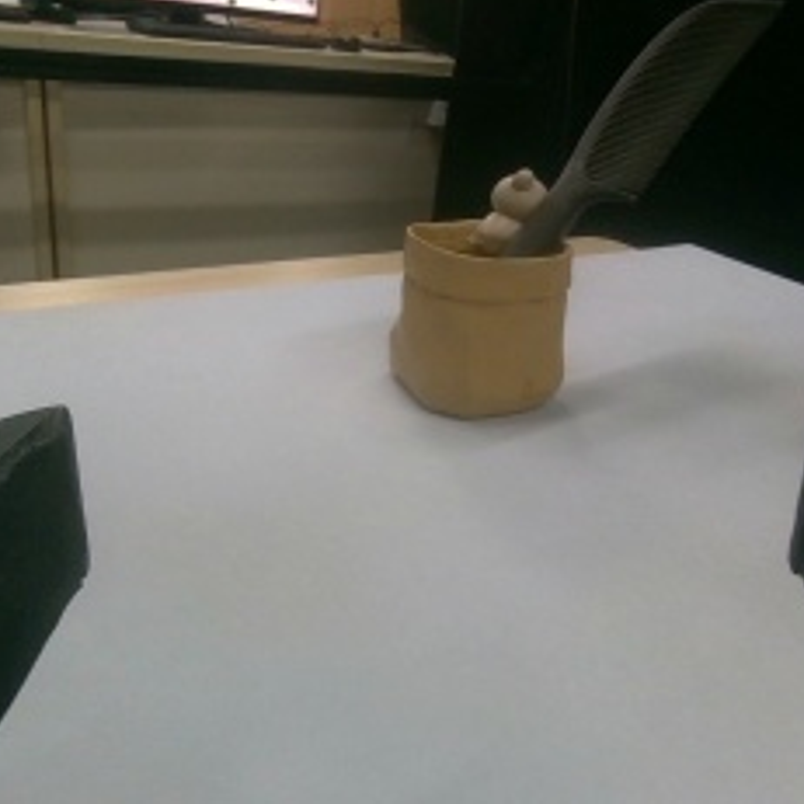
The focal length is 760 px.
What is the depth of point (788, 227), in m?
1.00
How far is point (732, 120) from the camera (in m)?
1.06
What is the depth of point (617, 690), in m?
0.21
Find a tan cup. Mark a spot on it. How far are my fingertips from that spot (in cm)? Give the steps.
Where the fingertips would meet: at (427, 437), depth ≈ 11.4 cm
Tan cup: at (482, 321), depth ≈ 32.7 cm
Ahead = object depth - fingertip depth = 32.7 - 11.4 = 21.3 cm
Right of the fingertips ≈ 4.2 cm
Down from the fingertips ≈ -3.6 cm
Straight-line distance = √(ahead² + right² + down²) = √(21.3² + 4.2² + (-3.6)²) = 22.0 cm
